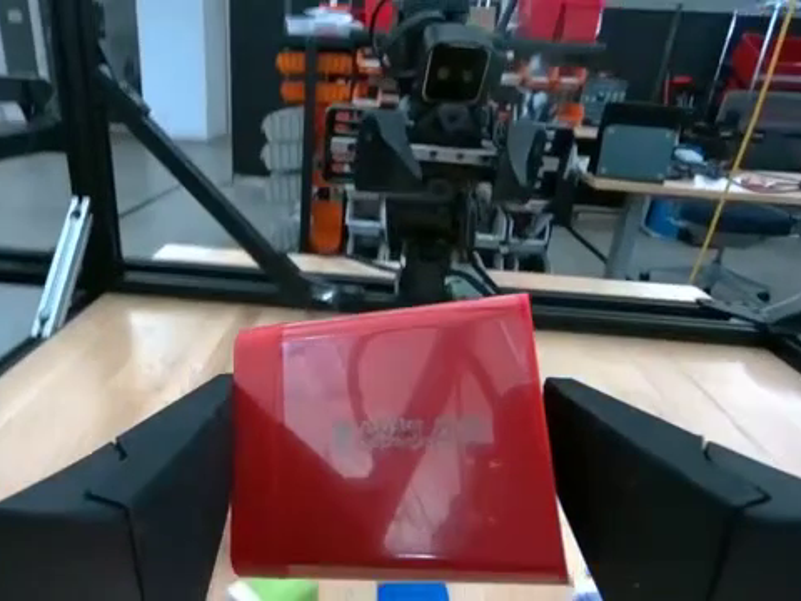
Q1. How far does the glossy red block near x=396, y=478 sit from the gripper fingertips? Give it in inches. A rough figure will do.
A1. roughly 1 inch

